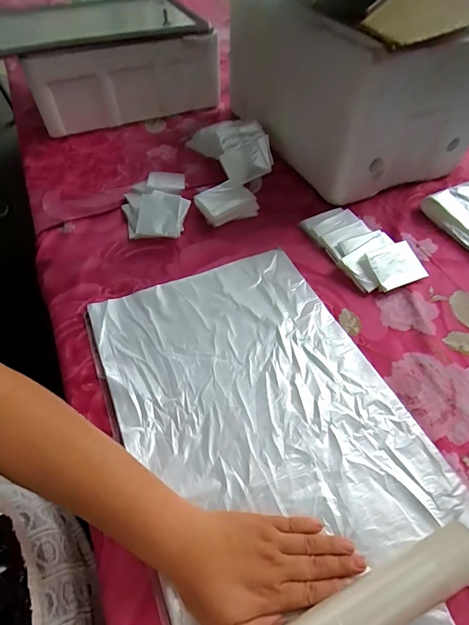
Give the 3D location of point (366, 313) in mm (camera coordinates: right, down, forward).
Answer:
(178, 2, 490)

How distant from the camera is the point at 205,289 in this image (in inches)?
20.08

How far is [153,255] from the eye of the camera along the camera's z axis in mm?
551

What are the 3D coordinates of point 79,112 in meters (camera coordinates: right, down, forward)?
(-0.293, -0.378, 0.681)

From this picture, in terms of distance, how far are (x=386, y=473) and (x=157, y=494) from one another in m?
0.225

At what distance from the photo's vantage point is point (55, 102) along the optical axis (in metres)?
0.662

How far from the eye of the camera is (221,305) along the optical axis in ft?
1.617

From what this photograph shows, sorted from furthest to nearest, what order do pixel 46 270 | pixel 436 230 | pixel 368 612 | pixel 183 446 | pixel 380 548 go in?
1. pixel 436 230
2. pixel 46 270
3. pixel 183 446
4. pixel 380 548
5. pixel 368 612

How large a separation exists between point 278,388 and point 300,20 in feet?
1.860

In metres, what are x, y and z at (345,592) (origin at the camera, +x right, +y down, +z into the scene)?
(0.088, 0.222, 0.286)

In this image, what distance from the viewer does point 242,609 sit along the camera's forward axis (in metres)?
0.277

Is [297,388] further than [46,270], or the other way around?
[46,270]

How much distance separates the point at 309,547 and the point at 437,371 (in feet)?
0.835

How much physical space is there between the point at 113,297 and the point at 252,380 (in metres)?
0.227

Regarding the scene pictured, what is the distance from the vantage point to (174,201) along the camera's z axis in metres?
0.588

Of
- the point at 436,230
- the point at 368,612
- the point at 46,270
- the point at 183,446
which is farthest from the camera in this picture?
the point at 436,230

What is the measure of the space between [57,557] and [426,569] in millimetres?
321

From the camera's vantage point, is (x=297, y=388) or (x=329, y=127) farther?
(x=329, y=127)

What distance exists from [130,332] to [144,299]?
2.23 inches

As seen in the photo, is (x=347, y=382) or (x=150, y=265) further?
(x=150, y=265)

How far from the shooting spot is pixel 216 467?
0.366 meters

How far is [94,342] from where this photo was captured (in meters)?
0.454

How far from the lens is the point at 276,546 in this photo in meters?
0.306
